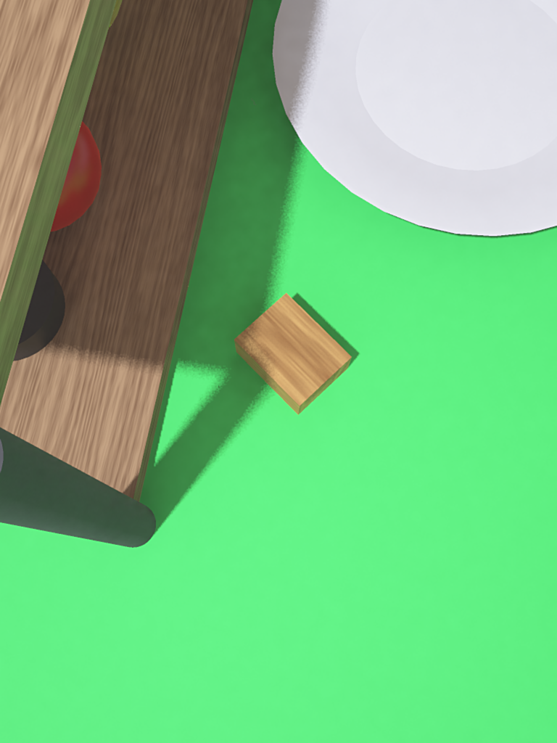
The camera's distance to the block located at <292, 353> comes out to 365 millimeters.
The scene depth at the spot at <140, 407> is 362 millimeters.
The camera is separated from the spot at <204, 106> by 407 millimeters.
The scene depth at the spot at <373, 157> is 406 millimeters.
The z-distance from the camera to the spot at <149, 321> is 374 millimeters.
